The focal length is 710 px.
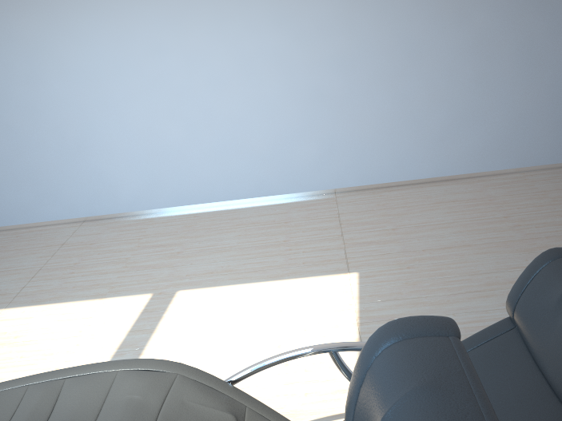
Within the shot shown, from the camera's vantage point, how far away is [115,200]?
6.62 metres

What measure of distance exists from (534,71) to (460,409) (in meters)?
5.68

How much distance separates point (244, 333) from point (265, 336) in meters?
0.14

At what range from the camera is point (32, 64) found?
6.25 m

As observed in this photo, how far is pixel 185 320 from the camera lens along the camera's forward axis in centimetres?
434

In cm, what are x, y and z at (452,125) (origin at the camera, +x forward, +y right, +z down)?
(633, 153, -76)

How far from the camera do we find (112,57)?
6.21m

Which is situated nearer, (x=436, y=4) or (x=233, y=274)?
(x=233, y=274)

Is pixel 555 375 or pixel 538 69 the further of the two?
pixel 538 69

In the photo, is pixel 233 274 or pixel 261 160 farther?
pixel 261 160

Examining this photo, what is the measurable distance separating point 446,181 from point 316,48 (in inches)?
66.0

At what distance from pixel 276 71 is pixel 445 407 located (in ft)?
17.7

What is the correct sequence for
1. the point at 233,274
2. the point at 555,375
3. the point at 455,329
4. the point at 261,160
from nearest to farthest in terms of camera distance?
the point at 455,329 → the point at 555,375 → the point at 233,274 → the point at 261,160

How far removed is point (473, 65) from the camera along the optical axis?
6.16 m

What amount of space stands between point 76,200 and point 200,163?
48.8 inches

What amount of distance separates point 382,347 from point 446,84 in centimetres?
528

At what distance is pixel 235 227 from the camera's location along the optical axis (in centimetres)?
595

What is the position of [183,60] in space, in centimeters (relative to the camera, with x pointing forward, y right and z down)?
(620, -86, -133)

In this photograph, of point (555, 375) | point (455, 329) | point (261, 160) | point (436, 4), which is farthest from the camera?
point (261, 160)

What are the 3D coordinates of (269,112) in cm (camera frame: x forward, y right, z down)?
(633, -11, -88)

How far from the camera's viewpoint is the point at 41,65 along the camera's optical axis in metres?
6.25

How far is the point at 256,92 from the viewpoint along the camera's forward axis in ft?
20.6

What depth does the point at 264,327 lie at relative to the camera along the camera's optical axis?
13.5 feet
